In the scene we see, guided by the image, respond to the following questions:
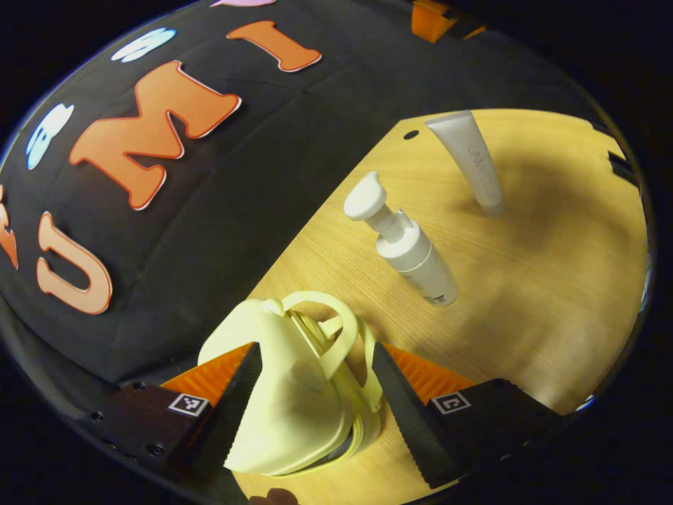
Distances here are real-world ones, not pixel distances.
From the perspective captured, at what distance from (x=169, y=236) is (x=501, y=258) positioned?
27.26 inches

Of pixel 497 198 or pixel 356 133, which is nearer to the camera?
pixel 497 198

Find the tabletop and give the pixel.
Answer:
(540, 280)

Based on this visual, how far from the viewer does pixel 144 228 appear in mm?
408

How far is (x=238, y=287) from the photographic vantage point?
0.638 meters

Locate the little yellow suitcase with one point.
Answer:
[288, 400]

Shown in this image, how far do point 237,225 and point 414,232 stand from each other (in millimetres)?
506

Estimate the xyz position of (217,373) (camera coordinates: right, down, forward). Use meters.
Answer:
(-0.061, 0.072, 0.089)

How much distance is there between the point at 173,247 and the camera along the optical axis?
48.2cm

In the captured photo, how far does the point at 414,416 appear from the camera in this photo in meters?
0.065

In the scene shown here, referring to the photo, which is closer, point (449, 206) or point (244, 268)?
point (449, 206)

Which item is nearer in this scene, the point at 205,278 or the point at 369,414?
the point at 369,414

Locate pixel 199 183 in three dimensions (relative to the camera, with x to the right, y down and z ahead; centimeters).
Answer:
(-33.6, -19.9, 45.8)

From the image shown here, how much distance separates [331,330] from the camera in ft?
0.989

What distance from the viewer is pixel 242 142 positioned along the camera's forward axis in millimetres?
472

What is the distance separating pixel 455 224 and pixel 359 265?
0.203 meters

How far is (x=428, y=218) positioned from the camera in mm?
375

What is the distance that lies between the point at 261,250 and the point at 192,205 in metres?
0.248

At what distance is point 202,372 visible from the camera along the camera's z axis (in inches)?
3.42

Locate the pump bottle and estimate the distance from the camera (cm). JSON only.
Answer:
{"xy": [404, 242], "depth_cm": 18.9}
